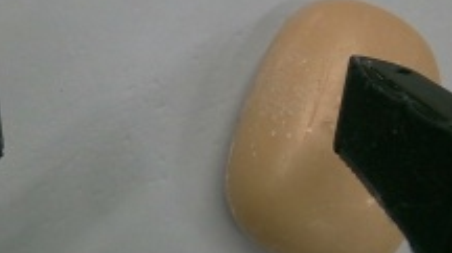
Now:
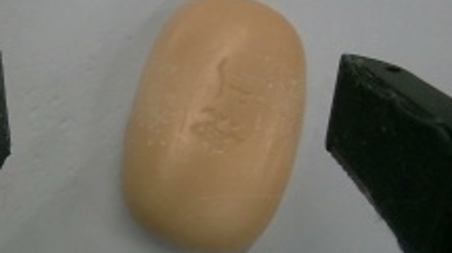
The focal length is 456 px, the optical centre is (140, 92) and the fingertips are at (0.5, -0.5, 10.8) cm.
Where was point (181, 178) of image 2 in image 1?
[305, 178]
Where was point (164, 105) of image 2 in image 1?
[291, 96]
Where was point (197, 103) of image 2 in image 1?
[329, 98]
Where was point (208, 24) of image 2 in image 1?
[330, 23]
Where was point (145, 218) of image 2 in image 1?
[252, 222]
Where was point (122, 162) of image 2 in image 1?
[229, 155]
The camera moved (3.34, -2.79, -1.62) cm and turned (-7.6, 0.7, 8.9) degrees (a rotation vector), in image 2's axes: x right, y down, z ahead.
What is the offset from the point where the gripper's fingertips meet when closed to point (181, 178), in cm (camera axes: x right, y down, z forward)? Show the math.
Match in image 1: (305, 178)
Lens distortion: small
Without the rotation = (305, 178) rotated by (7.6, -0.7, -8.9) degrees = (303, 91)
Parallax in x = 303 - 181 = 122 px
Pixels from centre = 303 - 140 = 163 px
Depth = (focal length · move right - pixels from centre · move ahead) / parallax = (456 · 3.34 - 163 · (-1.62)) / 122 = (1523.04 - (-264.06)) / 122 = 1787.1 / 122 = 14.6 cm
Right of the camera = (x - centre x) · depth / focal length = (181 - 140) · 14.6 / 456 = 1.3 cm
Down from the camera = (y - centre y) · depth / focal length = (178 - 92) · 14.6 / 456 = 2.8 cm
From the fingertips = (right, down, depth) - fingertips = (1.3, 2.8, 14.6) - (0.5, -0.5, 10.8) = (0.8, 3.3, 3.8) cm
Between the fingers? no
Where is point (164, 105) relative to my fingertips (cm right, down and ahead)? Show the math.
Match in image 1: (291, 96)
Lens distortion: small
Without the rotation = (291, 96) rotated by (7.6, -0.7, -8.9) degrees = (281, 12)
Parallax in x = 281 - 164 = 117 px
Pixels from centre = 281 - 140 = 141 px
Depth = (focal length · move right - pixels from centre · move ahead) / parallax = (456 · 3.34 - 141 · (-1.62)) / 117 = (1523.04 - (-228.42)) / 117 = 1751.46 / 117 = 15.0 cm
Right of the camera = (x - centre x) · depth / focal length = (164 - 140) · 15.0 / 456 = 0.8 cm
Down from the camera = (y - centre y) · depth / focal length = (105 - 92) · 15.0 / 456 = 0.4 cm
From the fingertips = (right, down, depth) - fingertips = (0.8, 0.4, 15.0) - (0.5, -0.5, 10.8) = (0.3, 0.9, 4.2) cm
Between the fingers? no
